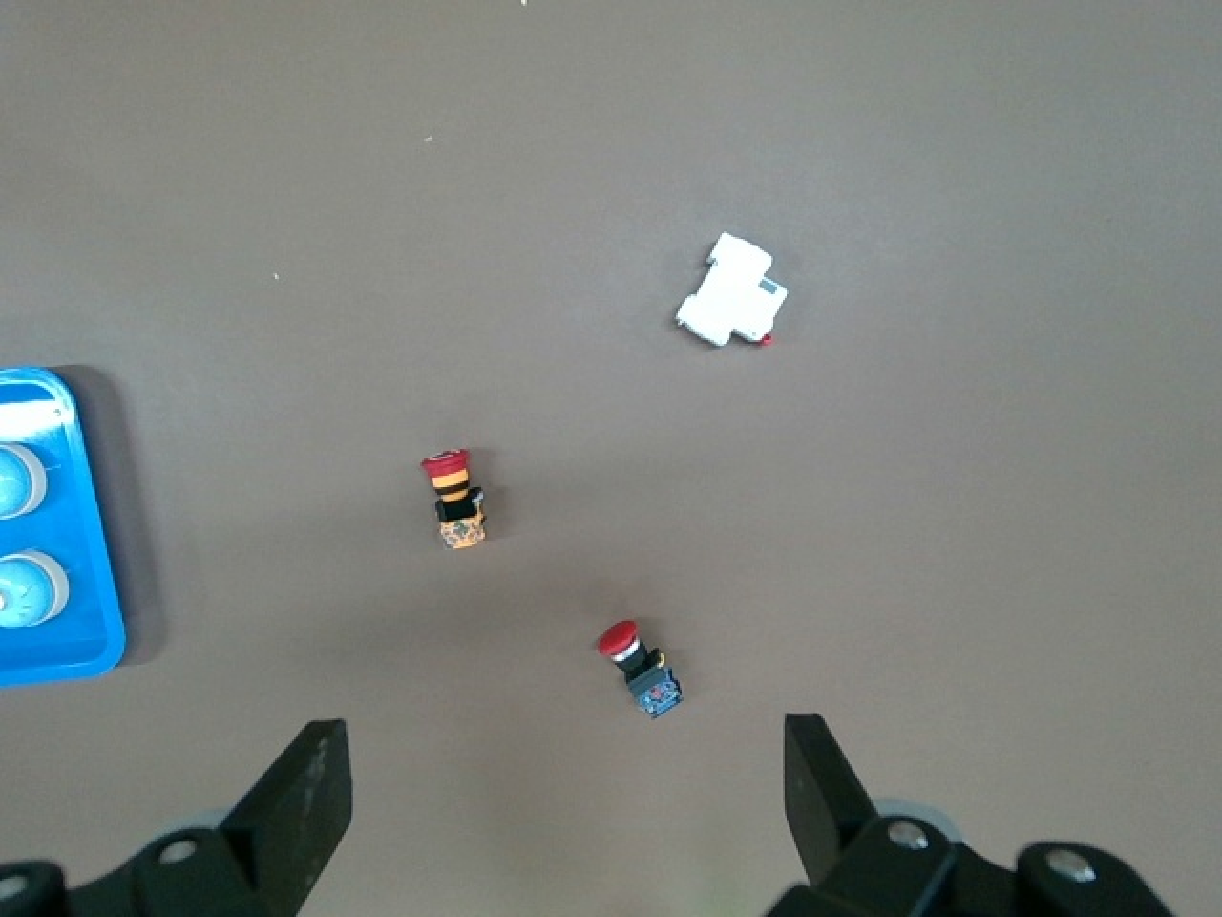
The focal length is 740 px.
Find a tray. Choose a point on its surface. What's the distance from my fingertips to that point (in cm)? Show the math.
Where the fingertips would meet: pixel (566, 730), depth ~ 16.4 cm
Tray: pixel (96, 575), depth ~ 60.6 cm
Ahead = object depth - fingertip depth = 60.6 - 16.4 = 44.2 cm
Right of the fingertips ~ -41.9 cm
Down from the fingertips ~ 3.5 cm
Total distance = sqrt(ahead**2 + right**2 + down**2) = sqrt(44.2**2 + (-41.9)**2 + 3.5**2) = 61.0 cm
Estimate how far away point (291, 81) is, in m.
0.585
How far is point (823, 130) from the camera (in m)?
0.580
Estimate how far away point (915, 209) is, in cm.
58.6
